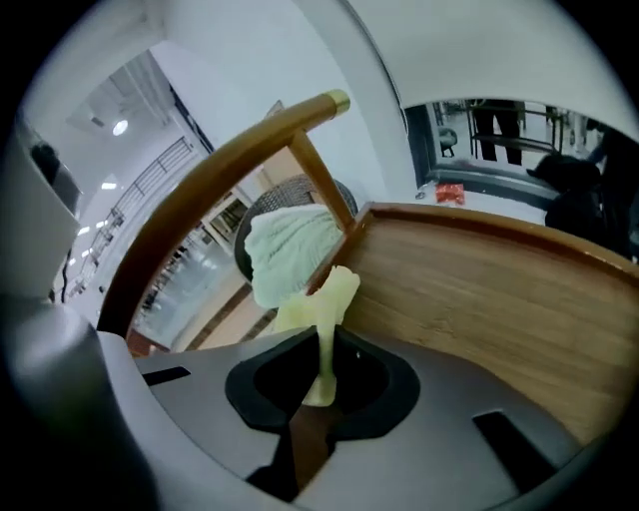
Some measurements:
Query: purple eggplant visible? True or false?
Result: false
Query: Are the camera and pixel <212, 321> separated by more than 70 centimetres? True or false?
Result: true
Query: What distance separates the yellow cloth at <329, 297> from the camera? Use cm. Just the number. If something is missing from the image, reply 'null'.
Result: 11
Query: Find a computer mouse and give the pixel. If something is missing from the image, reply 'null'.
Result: null
